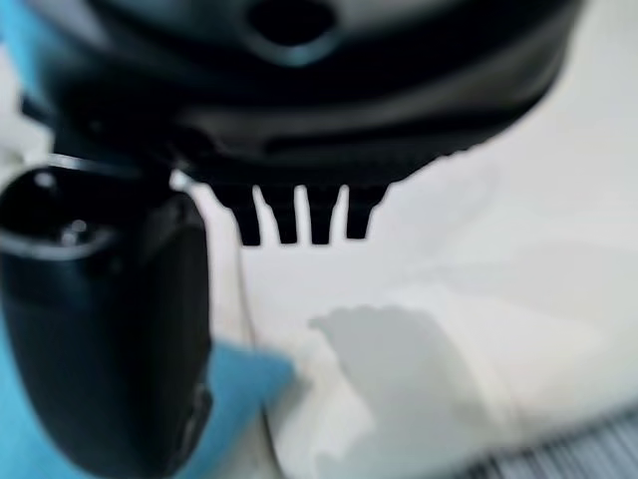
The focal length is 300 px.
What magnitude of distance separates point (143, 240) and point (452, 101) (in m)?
0.075

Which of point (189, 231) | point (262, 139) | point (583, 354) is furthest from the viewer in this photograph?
point (583, 354)

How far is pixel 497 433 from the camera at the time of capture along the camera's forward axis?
9.10 inches

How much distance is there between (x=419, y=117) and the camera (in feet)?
0.179

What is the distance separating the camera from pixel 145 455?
0.096 m

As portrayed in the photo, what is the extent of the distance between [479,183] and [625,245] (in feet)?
0.390

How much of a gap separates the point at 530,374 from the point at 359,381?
0.129 meters

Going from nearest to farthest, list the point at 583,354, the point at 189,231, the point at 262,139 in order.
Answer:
the point at 262,139, the point at 189,231, the point at 583,354

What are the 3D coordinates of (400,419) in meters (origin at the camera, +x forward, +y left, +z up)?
(0.242, -0.066, -0.137)

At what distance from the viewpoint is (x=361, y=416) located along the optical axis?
0.819ft

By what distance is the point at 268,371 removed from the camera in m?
0.285

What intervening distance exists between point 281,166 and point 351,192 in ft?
0.164

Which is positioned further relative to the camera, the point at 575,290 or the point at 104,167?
the point at 575,290

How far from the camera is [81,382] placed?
0.260 feet

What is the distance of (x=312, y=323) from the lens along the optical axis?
301 millimetres

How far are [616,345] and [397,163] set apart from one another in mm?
255

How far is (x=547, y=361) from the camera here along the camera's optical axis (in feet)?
0.718

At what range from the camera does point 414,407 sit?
0.239m

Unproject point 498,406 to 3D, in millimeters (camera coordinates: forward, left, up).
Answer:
(228, -137, -119)

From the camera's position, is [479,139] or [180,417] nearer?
[479,139]

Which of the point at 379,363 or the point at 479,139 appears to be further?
the point at 379,363

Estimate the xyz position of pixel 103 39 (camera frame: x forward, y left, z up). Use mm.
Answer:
(41, 30, 29)

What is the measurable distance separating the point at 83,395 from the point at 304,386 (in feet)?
0.717
